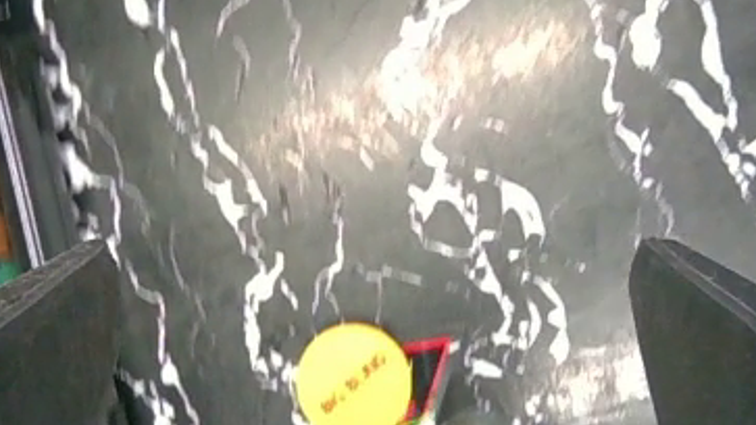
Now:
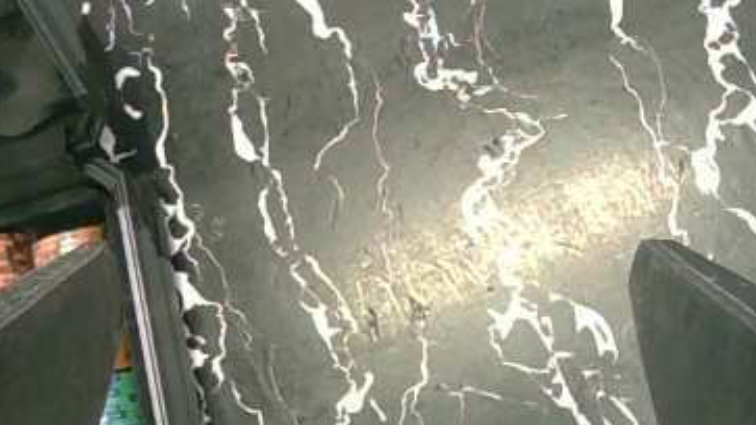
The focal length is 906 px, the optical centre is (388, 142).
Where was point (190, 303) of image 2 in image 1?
[79, 181]
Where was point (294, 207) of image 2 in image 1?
[195, 75]
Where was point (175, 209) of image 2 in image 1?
[58, 74]
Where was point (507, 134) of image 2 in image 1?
out of view
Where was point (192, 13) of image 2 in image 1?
out of view
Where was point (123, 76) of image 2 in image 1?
out of view
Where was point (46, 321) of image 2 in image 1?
on the gripper
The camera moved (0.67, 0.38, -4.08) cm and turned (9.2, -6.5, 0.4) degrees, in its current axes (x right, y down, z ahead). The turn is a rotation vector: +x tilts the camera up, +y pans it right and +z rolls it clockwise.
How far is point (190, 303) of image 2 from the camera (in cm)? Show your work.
Same point in image 1: (79, 181)
Lens distortion: small
Corrected for the turn = (79, 181) rotated by (-9.2, 6.5, -0.4) degrees = (186, 327)
Parallax in y = 327 − 303 = 24 px
Pixels from centre = 327 − 142 = 185 px
Depth = (focal length × move down − pixels from centre × move ahead) ÷ parallax = (906 × 0.38 − 185 × (-4.08)) ÷ 24 = (344.28 − (-754.8)) ÷ 24 = 1099.08 ÷ 24 = 45.8 cm
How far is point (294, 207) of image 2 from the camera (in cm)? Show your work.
Same point in image 1: (195, 75)
Lens distortion: small
Corrected for the turn = (195, 75) rotated by (-9.2, 6.5, -0.4) degrees = (300, 222)
Parallax in y = 222 − 207 = 15 px
Pixels from centre = 222 − 142 = 80 px
Depth = (focal length × move down − pixels from centre × move ahead) ÷ parallax = (906 × 0.38 − 80 × (-4.08)) ÷ 15 = (344.28 − (-326.4)) ÷ 15 = 670.68 ÷ 15 = 44.7 cm
